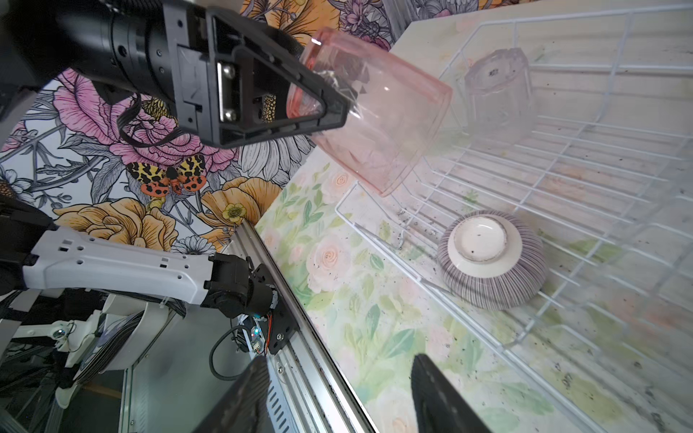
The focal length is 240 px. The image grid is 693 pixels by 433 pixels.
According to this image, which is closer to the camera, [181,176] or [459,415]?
[459,415]

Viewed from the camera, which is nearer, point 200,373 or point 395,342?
point 395,342

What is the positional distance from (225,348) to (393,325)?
1.289 ft

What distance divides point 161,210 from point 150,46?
56.1cm

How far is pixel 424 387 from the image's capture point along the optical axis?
0.079 meters

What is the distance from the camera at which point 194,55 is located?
0.129 m

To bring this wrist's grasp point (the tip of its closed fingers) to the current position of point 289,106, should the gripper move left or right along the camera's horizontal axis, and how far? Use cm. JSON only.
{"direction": "left", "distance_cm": 3.2}

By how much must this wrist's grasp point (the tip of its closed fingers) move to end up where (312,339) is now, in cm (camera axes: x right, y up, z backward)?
(-4.6, -12.7, -32.3)

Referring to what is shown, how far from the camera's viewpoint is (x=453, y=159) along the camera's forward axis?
0.410 m

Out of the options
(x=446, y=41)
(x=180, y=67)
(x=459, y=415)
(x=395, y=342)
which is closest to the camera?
(x=459, y=415)

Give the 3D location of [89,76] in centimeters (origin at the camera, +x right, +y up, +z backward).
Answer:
(-17.8, 10.3, -17.3)

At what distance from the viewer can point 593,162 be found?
294 mm

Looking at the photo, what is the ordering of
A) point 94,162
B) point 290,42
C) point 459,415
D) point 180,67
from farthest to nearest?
point 94,162 → point 290,42 → point 180,67 → point 459,415

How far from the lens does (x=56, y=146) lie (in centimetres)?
46.5

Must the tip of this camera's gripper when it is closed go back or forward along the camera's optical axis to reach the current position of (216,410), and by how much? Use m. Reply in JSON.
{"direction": "back", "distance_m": 0.028}

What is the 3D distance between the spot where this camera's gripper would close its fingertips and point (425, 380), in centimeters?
3.3

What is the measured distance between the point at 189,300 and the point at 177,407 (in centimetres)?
34.6

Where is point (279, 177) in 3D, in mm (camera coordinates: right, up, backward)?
(-183, 146, -741)

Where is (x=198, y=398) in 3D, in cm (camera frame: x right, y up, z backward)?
(-29.7, -33.5, -51.0)

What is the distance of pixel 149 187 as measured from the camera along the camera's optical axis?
1.884 feet

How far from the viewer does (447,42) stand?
0.554 metres

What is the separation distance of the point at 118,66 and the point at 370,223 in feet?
1.203

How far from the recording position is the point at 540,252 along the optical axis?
0.807 feet

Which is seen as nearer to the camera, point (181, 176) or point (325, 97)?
point (325, 97)

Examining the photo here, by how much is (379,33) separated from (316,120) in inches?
29.88

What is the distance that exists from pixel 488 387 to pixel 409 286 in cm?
13.9

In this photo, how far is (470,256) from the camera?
0.828 feet
